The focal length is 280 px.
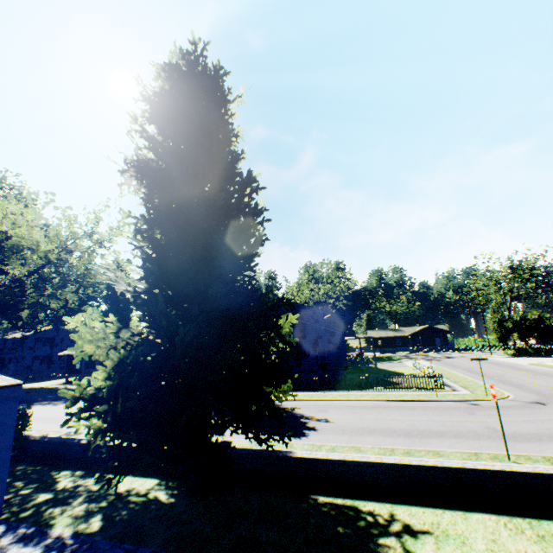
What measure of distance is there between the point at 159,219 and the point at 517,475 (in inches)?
467

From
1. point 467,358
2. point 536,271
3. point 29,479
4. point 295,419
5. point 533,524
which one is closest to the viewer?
point 533,524

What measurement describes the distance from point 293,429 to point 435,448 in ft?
20.5

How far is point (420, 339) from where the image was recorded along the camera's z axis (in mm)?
73562

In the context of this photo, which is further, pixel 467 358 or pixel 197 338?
pixel 467 358

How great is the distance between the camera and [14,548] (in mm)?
6262

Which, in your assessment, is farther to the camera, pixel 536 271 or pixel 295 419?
pixel 536 271

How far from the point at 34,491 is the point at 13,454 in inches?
202

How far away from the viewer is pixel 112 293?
47219 mm

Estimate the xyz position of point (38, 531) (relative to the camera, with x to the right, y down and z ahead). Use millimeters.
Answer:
(-5855, 6280, 6801)

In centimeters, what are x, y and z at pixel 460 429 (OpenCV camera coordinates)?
(814, 680, 1226)

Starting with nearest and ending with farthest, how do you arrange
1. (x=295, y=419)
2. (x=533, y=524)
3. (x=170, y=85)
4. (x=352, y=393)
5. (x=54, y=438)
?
(x=533, y=524) < (x=170, y=85) < (x=54, y=438) < (x=295, y=419) < (x=352, y=393)

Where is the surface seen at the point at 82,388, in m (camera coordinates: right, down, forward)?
(-4.89, 2.82, 6.97)

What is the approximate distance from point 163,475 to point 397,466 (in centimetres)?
758

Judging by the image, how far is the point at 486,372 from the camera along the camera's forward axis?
94.2 feet

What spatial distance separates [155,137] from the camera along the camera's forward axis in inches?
441

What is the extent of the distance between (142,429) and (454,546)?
7.62 m

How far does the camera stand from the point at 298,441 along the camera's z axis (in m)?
12.1

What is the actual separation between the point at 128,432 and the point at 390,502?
716 centimetres

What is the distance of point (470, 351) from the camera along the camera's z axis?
60656 mm

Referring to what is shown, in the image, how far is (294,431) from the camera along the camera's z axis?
1336 cm

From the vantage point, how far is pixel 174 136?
900 cm

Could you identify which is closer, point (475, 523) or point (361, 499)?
point (475, 523)
